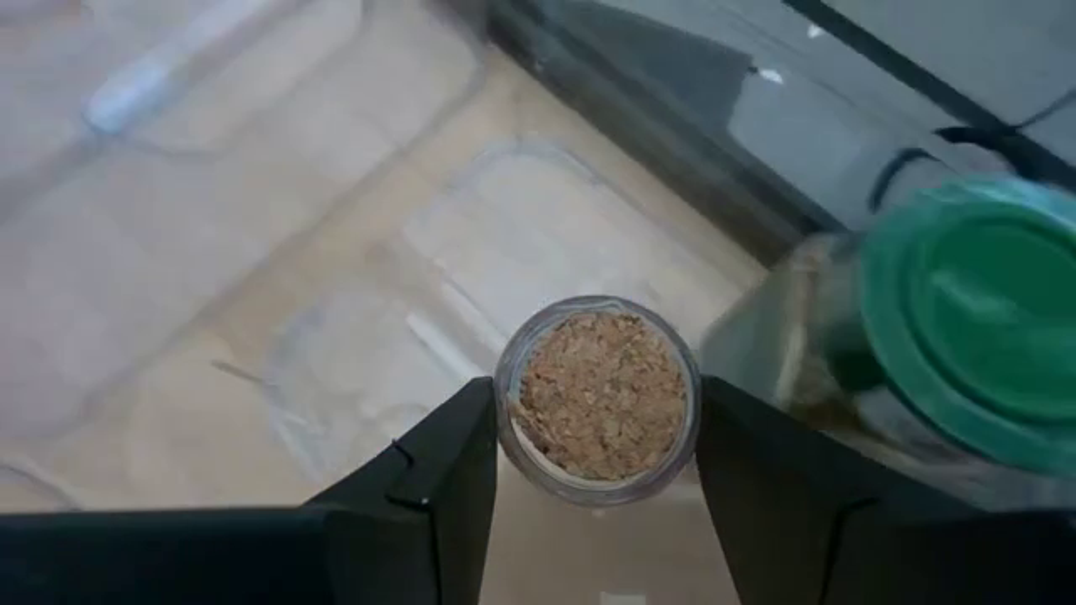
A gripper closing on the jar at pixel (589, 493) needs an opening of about 3.5 centimeters.
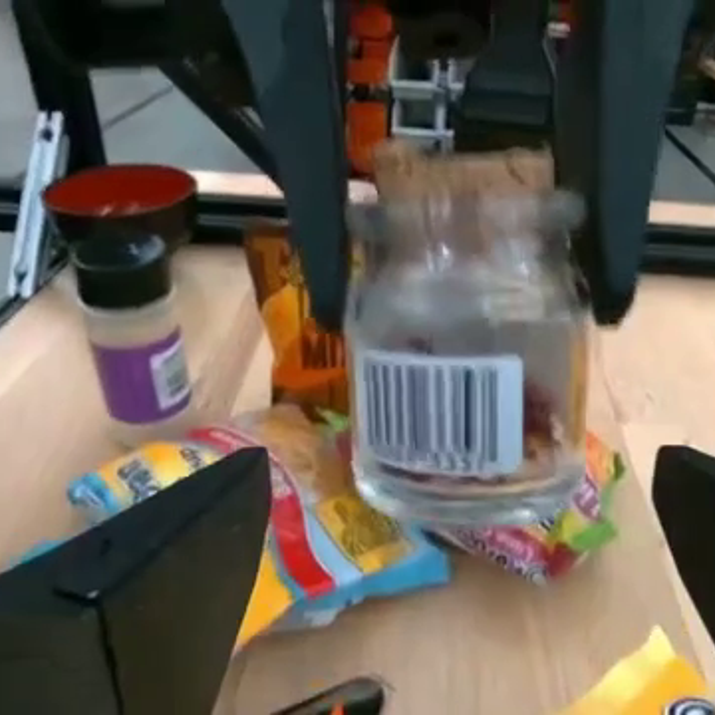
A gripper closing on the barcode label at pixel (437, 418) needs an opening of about 1.7 centimeters.
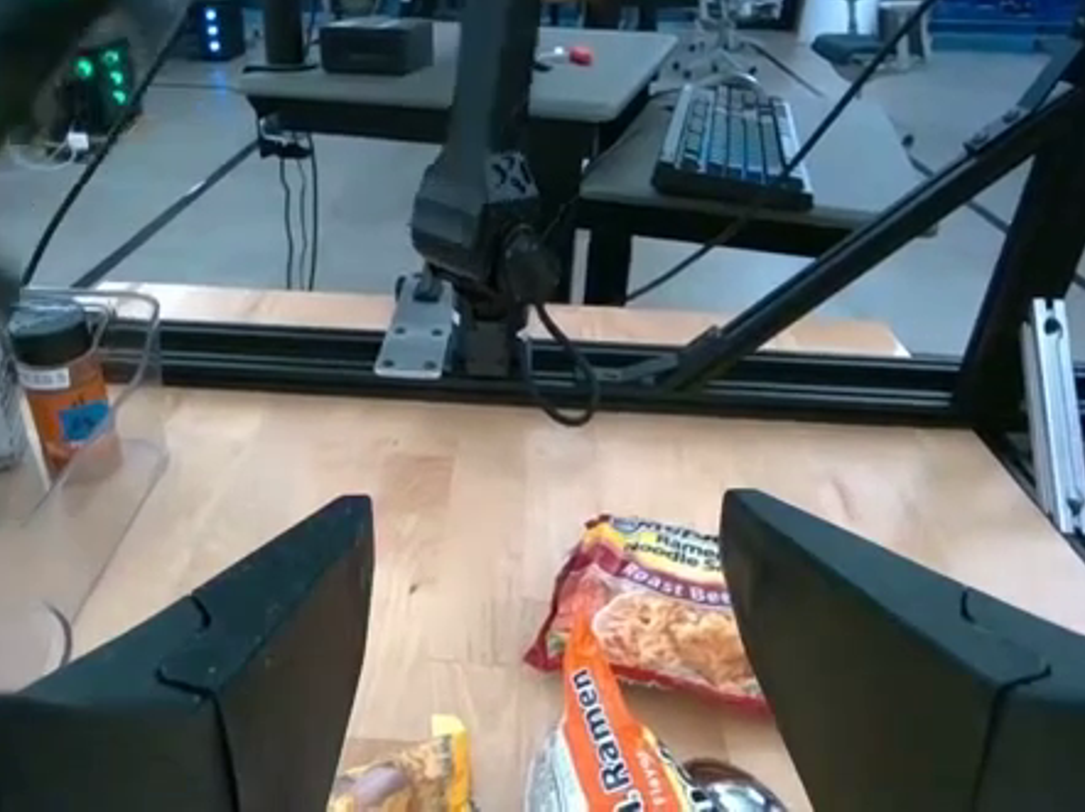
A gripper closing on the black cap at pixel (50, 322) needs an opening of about 4.4 centimeters.
